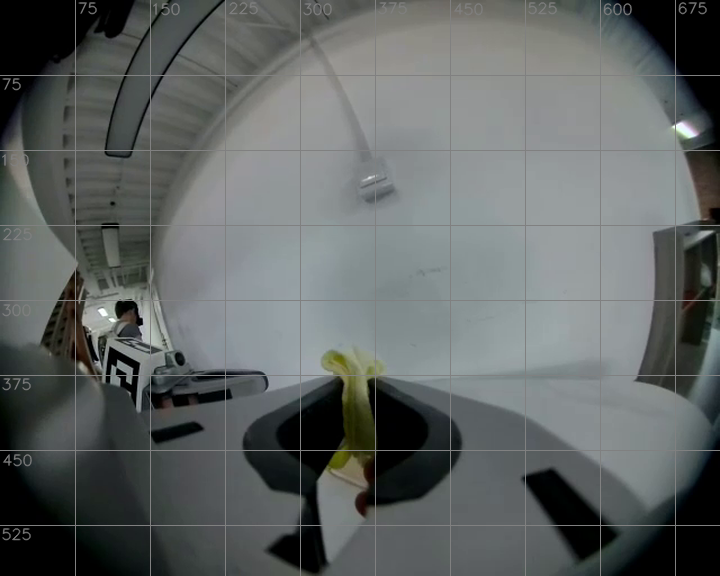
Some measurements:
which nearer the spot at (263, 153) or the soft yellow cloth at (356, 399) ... the soft yellow cloth at (356, 399)
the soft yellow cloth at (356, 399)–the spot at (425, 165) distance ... 0.489 metres
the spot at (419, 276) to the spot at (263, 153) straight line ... 0.738 metres
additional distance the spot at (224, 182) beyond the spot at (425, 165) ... 0.262 metres
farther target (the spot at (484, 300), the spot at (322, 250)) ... the spot at (322, 250)
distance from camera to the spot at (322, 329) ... 0.542 metres
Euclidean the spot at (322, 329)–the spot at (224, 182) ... 0.848 metres
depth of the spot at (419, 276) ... 0.412 metres
